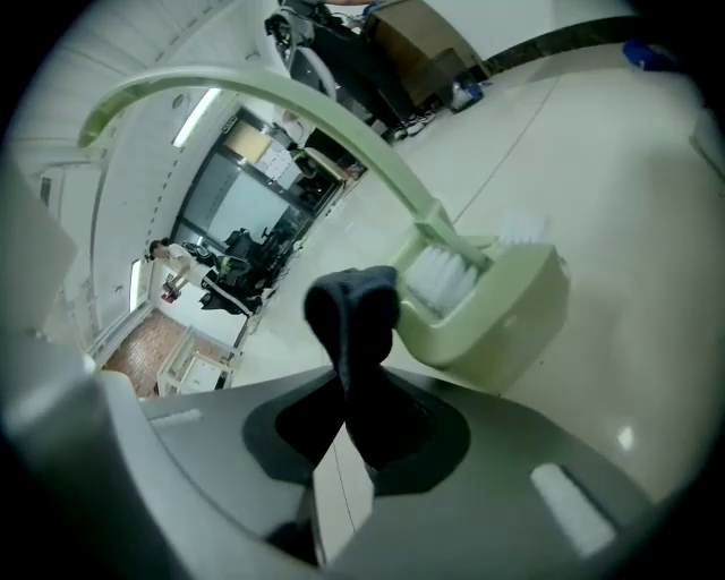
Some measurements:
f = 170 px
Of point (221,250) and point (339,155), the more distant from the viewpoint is point (221,250).
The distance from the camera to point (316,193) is 3.04 metres.
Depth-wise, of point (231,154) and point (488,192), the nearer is point (488,192).
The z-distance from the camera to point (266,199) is 2.84 metres.
